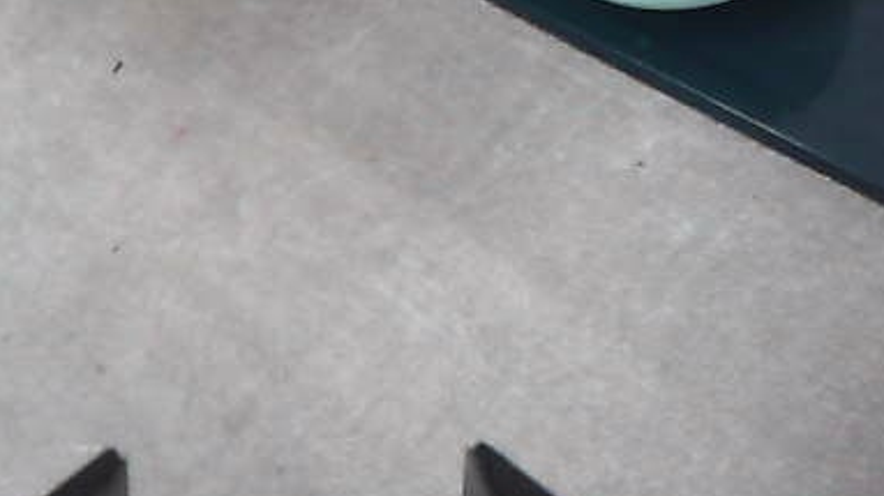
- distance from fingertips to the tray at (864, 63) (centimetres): 27.3
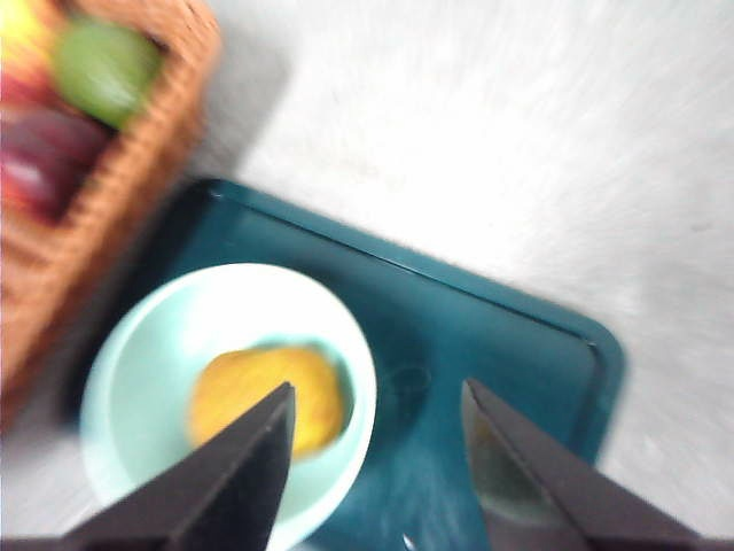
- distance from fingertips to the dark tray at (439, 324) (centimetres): 15.5
